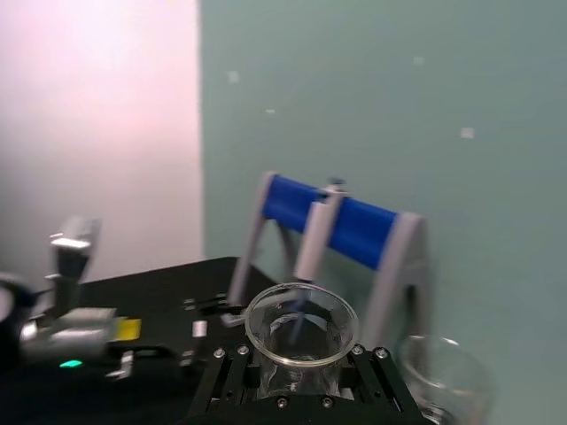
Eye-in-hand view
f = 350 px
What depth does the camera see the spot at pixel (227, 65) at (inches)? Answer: About 35 inches
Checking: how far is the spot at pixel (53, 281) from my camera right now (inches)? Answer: About 12 inches
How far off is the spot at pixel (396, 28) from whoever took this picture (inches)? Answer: About 18 inches
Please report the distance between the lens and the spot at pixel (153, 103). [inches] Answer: About 39 inches
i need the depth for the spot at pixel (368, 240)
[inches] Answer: About 16 inches
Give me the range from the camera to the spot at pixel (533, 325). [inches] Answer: About 14 inches
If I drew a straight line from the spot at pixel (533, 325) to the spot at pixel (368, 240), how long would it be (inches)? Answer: About 7 inches
